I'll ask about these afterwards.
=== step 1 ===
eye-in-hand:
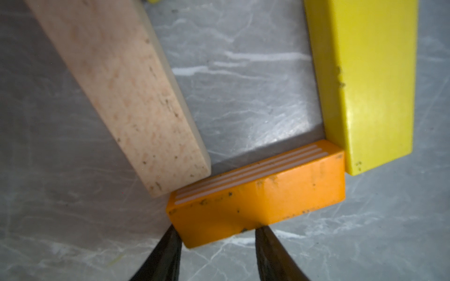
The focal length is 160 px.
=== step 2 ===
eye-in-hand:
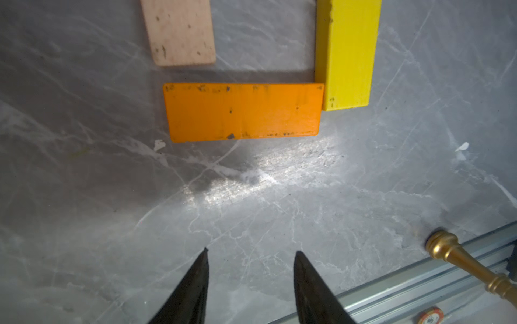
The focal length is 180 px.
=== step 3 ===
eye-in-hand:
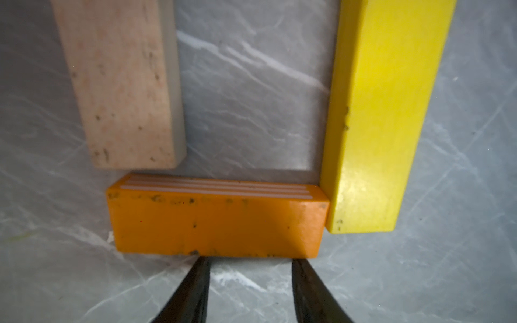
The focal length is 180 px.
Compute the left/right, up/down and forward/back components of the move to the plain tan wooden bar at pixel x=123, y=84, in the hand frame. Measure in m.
Looks like 0.040 meters left, 0.082 meters up and 0.002 meters back.
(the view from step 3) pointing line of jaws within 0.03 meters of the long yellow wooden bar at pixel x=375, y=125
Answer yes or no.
No.
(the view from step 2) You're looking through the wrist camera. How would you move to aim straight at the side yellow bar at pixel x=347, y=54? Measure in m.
0.052 meters right and 0.092 meters up should do it.
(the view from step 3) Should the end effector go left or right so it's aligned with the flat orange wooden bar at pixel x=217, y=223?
Left, I think.
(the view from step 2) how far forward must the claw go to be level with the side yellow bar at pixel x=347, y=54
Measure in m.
0.052 meters or so.
